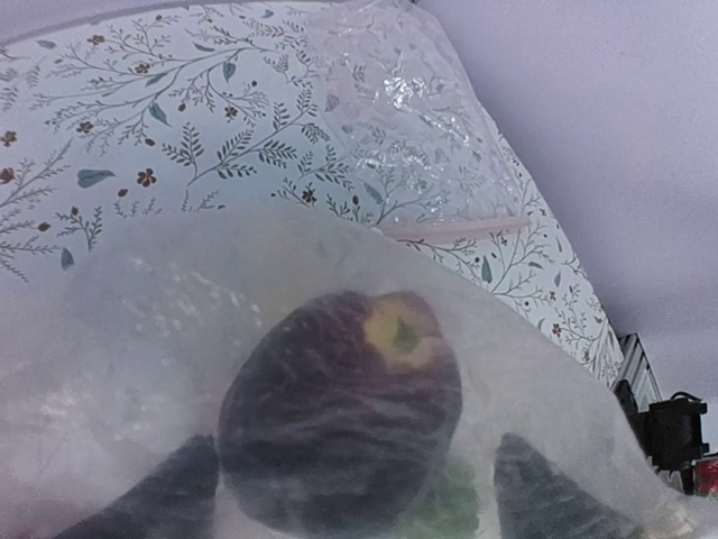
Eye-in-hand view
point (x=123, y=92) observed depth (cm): 29
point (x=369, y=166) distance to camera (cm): 38
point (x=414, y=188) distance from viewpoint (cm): 40
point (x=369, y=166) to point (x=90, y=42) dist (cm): 33
